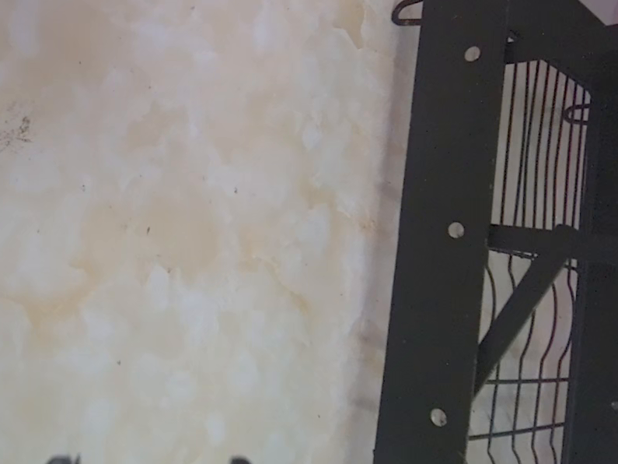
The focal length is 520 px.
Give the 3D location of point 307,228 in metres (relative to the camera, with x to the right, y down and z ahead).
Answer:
(-0.004, -0.003, 0.325)

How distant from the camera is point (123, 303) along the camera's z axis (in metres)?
0.23

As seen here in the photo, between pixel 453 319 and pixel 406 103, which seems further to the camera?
pixel 406 103

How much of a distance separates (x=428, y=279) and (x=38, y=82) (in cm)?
23.6

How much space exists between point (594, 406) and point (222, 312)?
38.4 centimetres

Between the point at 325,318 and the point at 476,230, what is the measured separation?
0.10 meters

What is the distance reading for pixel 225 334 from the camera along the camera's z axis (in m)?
0.28

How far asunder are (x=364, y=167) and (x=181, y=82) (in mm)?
150

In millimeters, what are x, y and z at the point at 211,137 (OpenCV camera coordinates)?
(-51, -46, 266)

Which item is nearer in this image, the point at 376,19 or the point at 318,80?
the point at 318,80

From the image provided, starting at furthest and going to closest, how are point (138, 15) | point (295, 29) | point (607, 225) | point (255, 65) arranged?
point (607, 225), point (295, 29), point (255, 65), point (138, 15)

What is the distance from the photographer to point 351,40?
347 millimetres

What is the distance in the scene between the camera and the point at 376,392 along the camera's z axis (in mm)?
386

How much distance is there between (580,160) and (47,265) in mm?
506

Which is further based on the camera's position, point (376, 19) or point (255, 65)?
point (376, 19)

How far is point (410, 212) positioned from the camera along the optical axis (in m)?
0.34

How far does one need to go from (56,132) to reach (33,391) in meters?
0.10

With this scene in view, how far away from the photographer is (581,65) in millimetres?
506

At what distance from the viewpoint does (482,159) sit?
1.051 ft

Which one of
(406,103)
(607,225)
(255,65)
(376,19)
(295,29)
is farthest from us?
(607,225)

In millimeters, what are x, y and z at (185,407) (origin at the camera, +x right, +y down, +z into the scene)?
(-64, 83, 265)

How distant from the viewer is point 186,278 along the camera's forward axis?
10.25 inches

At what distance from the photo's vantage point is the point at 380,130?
0.37 meters
